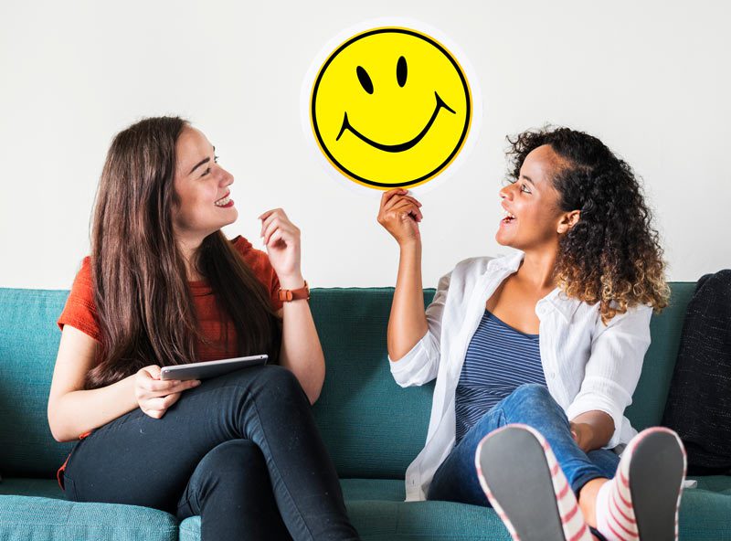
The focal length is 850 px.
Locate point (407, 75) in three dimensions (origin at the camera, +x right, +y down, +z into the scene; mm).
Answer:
(129, -593, 2584)

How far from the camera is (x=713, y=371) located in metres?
2.12

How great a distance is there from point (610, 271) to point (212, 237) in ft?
3.13

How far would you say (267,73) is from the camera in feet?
8.90

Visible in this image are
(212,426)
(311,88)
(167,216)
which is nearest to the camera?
(212,426)

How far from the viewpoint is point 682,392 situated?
83.8 inches

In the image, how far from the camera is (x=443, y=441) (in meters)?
2.01

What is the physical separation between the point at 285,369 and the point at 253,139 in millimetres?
1245

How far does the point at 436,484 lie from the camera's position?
6.18 ft

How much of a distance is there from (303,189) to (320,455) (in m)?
1.33

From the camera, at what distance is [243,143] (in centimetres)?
273

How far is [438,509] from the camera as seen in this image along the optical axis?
1.67 metres

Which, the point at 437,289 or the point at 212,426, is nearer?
the point at 212,426

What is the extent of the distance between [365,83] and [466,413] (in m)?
1.09

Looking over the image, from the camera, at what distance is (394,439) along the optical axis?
2158 millimetres

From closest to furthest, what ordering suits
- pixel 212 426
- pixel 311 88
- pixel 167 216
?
1. pixel 212 426
2. pixel 167 216
3. pixel 311 88

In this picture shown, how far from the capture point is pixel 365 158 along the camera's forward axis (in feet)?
8.20

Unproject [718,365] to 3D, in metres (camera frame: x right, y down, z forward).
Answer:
(0.88, 0.23, 2.11)

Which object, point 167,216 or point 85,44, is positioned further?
point 85,44

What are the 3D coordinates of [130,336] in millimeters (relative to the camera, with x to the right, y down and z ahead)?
(-507, 143, 1831)

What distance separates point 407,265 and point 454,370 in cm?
27

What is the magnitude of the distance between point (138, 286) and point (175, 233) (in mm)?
169

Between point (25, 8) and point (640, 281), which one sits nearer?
point (640, 281)
